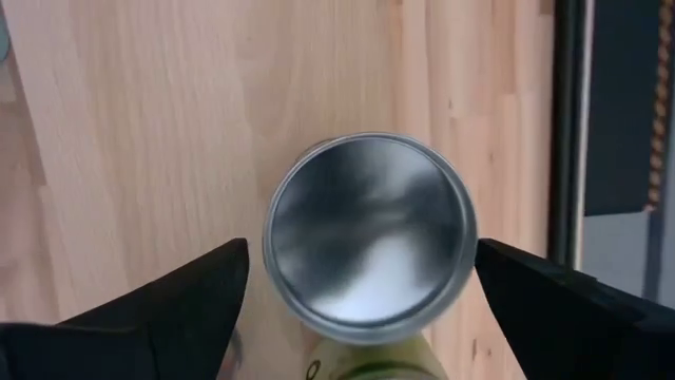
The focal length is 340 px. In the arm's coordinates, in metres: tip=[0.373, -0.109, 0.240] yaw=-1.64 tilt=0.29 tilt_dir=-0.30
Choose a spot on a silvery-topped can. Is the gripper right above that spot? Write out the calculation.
Silvery-topped can: at (367, 228)
Going straight down, the gripper lands at: (364, 243)
Offset right in the picture ≈ 0.001 m
Offset up in the picture ≈ 0.005 m
Picture right, in the arm's axes = (cos(yaw), sin(yaw)) = (cos(-1.64), sin(-1.64)) = (-0.069, -0.998)
Picture up, in the arm's axes = (-sin(yaw), cos(yaw)) = (0.998, -0.069)
Move = offset right · picture right + offset up · picture up = 0.001 · (-0.069, -0.998) + 0.005 · (0.998, -0.069) = (0.005, -0.001) m
Target = tip + move = (0.373, -0.109) + (0.005, -0.001) = (0.378, -0.110) m
Length of the move = √(0.005² + (-0.001)²) = 0.005 m
Lined up (within 0.02 m)? 0.005 < 0.02, so yes
